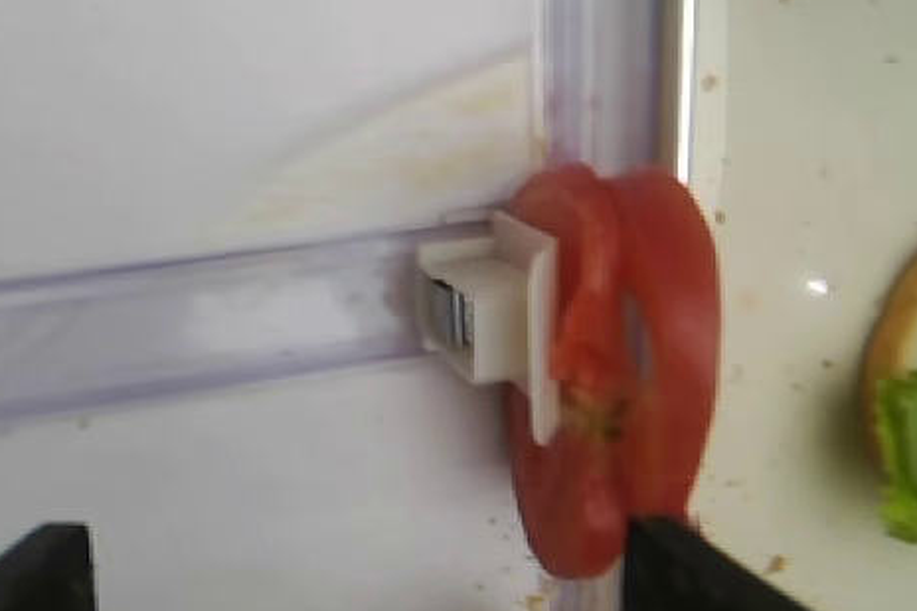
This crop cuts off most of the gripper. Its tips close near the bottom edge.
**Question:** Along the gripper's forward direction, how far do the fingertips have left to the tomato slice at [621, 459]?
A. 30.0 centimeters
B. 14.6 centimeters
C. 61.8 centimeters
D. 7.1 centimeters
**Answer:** D. 7.1 centimeters

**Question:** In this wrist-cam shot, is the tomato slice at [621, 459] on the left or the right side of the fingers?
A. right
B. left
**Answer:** A. right

